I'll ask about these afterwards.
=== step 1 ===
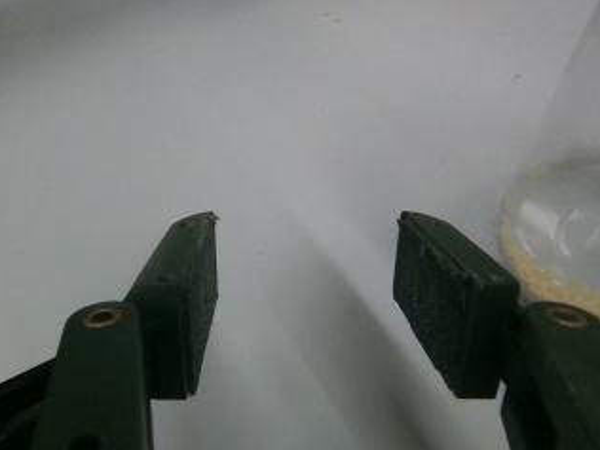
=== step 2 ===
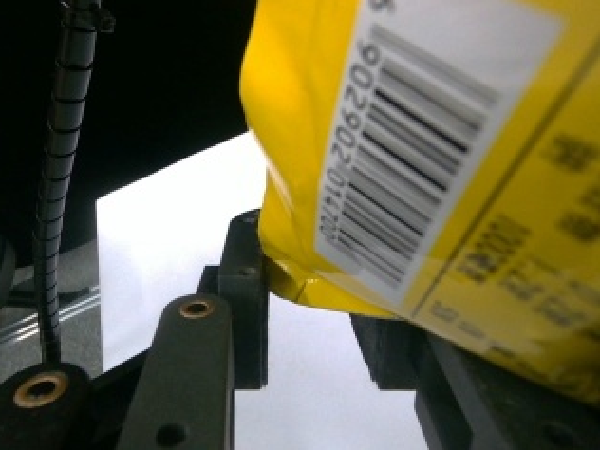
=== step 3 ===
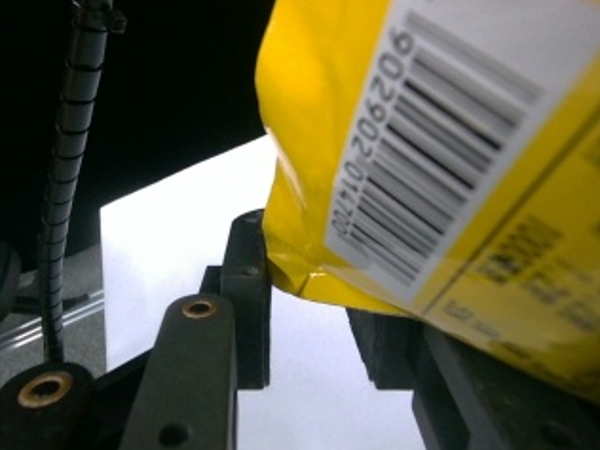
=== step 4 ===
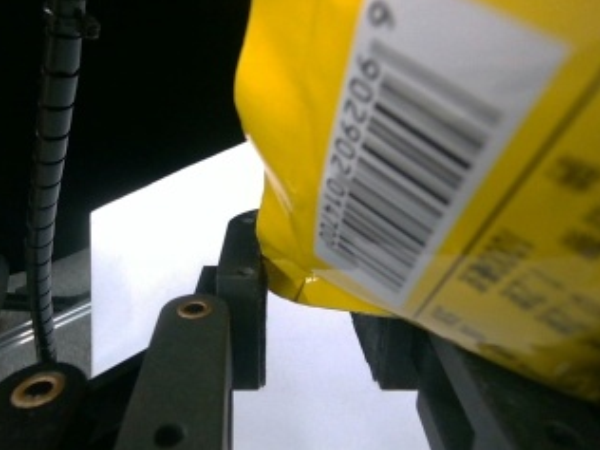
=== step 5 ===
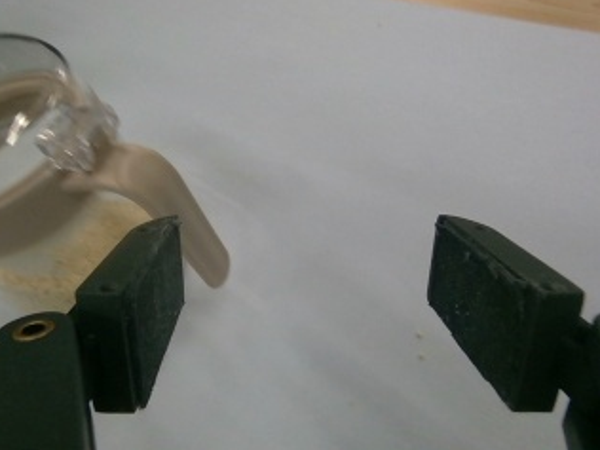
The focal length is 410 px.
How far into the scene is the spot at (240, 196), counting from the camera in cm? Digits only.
22.6
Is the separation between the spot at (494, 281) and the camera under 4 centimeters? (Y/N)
N
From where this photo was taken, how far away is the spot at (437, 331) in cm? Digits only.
16.8
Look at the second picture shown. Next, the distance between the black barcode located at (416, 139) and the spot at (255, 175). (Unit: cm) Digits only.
31.1
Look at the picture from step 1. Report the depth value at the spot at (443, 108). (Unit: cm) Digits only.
17.7
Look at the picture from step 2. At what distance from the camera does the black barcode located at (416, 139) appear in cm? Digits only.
4.9
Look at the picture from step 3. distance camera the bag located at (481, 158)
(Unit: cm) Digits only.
4.7
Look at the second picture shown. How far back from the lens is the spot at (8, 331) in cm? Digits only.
116.3
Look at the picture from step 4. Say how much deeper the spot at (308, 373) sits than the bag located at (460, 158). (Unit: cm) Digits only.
18.7
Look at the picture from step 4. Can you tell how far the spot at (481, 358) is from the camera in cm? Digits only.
6.2
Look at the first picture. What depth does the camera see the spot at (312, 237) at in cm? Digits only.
15.1
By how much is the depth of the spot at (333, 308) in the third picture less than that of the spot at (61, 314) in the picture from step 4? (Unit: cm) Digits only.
93.8
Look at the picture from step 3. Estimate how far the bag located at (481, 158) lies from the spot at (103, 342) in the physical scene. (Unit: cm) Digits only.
122.8
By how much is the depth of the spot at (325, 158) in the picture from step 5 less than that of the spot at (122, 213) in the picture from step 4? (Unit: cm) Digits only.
14.4
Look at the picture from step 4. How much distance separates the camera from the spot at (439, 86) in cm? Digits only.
4.3
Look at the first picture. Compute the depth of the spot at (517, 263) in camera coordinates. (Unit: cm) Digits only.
13.6
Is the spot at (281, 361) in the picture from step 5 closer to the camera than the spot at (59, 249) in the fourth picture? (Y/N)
Y
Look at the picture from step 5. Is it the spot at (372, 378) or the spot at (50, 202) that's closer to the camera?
spot at (50, 202)
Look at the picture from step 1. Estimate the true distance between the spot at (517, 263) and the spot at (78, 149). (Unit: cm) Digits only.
19.1
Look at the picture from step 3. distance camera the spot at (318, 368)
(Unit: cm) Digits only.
22.9
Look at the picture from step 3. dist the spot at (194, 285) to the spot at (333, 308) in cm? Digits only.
10.2
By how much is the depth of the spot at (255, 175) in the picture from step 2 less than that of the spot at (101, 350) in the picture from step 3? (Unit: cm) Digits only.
72.5
